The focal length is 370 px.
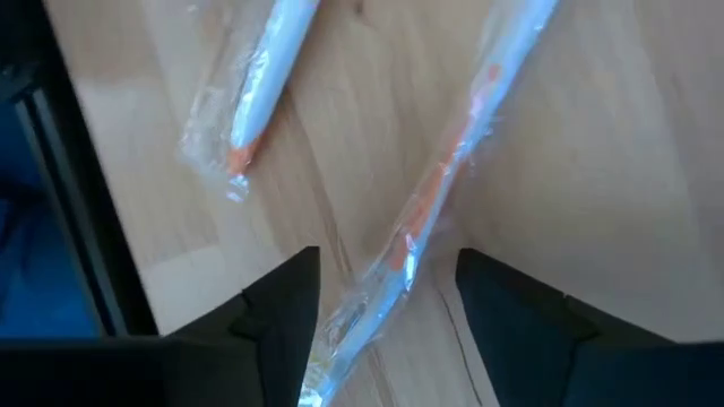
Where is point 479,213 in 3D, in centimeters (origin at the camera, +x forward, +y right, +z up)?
(10.1, 3.3, -0.3)

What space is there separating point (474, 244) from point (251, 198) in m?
0.071

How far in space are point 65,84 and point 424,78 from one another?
0.139m

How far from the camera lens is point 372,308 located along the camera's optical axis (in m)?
0.111

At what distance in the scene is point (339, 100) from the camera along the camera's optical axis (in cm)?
10.8

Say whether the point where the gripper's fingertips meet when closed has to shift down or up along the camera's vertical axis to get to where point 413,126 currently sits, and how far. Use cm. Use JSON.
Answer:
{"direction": "up", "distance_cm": 3.9}

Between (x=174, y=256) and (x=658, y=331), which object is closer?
(x=658, y=331)

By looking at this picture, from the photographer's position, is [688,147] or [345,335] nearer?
[688,147]

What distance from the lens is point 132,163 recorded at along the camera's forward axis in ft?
0.437

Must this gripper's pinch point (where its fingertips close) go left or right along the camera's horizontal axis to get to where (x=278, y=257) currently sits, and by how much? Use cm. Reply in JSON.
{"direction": "left", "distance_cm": 3.7}

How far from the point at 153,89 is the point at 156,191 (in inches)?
1.40

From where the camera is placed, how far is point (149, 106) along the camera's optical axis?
0.421 ft

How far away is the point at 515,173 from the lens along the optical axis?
9.7 centimetres

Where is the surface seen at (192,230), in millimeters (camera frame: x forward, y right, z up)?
(129, -59, -10)

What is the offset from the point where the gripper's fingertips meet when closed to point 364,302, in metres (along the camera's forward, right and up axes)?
(0.003, -0.009, -0.012)

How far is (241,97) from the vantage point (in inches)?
4.46

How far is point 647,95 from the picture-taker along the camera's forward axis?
87 mm

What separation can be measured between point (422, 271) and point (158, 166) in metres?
0.098

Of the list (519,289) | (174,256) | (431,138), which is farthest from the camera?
(174,256)

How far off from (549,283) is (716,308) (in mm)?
37

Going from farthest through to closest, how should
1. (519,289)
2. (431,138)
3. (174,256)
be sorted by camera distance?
(174,256), (431,138), (519,289)

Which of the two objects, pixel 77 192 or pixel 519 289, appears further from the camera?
pixel 77 192

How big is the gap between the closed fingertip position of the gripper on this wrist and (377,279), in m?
0.008

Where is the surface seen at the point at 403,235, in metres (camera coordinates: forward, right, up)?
(0.107, 0.012, -0.010)

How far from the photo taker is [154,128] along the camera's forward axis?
0.421ft

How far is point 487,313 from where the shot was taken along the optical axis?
89mm

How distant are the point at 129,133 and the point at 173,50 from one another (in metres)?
0.035
